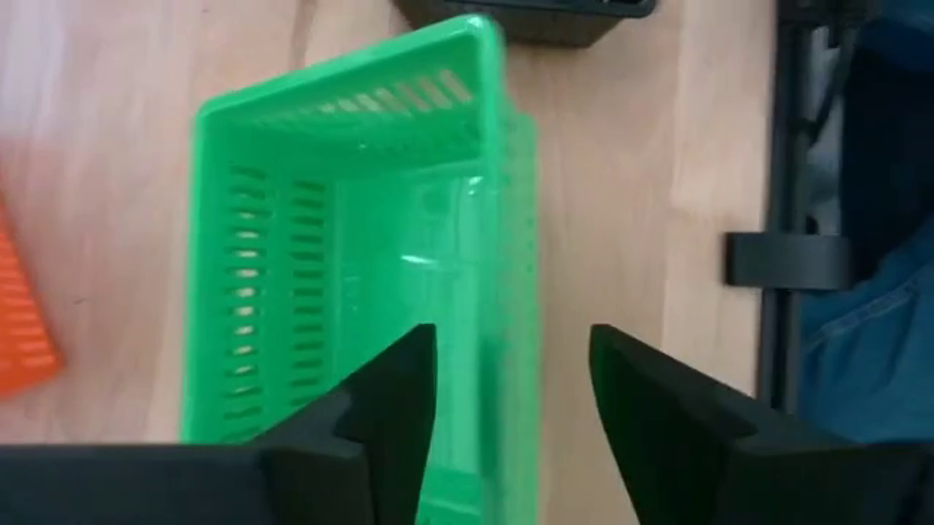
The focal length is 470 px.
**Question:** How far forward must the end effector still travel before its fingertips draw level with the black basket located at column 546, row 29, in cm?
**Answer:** ~12.6 centimetres

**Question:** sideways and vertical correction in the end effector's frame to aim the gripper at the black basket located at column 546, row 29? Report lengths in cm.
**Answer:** 2.2 centimetres to the right, 8.2 centimetres up

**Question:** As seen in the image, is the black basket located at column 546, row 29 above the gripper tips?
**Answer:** Yes

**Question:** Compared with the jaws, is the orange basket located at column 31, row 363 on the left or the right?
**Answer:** Left

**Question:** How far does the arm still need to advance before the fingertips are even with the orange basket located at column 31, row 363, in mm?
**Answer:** ~79 millimetres

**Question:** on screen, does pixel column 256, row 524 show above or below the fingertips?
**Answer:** Below

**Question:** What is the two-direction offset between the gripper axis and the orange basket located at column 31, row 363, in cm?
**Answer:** 20.1 centimetres to the left, 5.3 centimetres down

